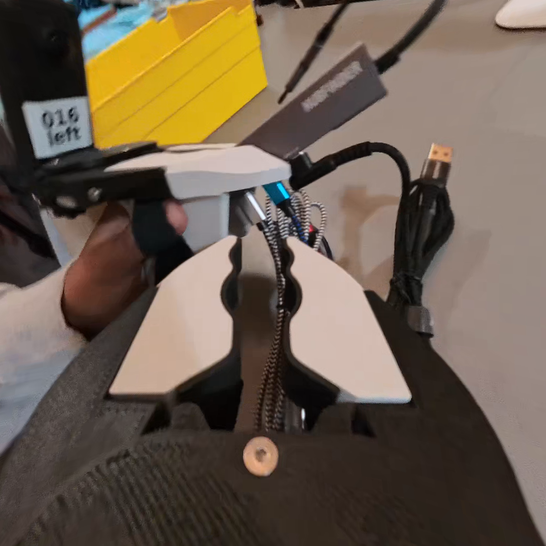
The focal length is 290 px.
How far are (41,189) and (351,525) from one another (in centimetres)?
19.1

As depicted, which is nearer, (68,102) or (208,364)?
(208,364)

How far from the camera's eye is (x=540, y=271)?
168 mm

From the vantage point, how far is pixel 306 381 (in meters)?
0.072

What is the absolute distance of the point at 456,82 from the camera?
27.4 cm

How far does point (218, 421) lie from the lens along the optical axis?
0.582 feet

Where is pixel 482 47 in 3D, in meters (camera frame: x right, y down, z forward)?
(0.214, -0.232, 0.290)

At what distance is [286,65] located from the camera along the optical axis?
413mm

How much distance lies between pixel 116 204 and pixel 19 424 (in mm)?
184

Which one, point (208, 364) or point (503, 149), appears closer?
point (208, 364)

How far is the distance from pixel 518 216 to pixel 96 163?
25.7 cm

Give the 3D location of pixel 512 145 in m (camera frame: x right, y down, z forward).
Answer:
(0.179, -0.097, 0.217)

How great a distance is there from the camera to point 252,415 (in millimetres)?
176

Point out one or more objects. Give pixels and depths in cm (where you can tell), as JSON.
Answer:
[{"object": "grey table", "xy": [495, 247], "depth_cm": 18.3}, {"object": "hub", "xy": [328, 102], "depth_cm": 11.7}, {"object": "braided cable", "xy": [271, 375]}, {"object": "blue plug", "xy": [276, 193], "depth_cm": 14.7}, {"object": "silver plug", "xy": [253, 206], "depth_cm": 15.7}, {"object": "black cable plug", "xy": [313, 166]}]

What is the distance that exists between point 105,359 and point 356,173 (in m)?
0.242

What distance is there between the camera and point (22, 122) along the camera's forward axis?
15.3 cm

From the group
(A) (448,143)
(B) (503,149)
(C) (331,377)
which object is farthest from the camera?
(A) (448,143)

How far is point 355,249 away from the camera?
0.699 ft
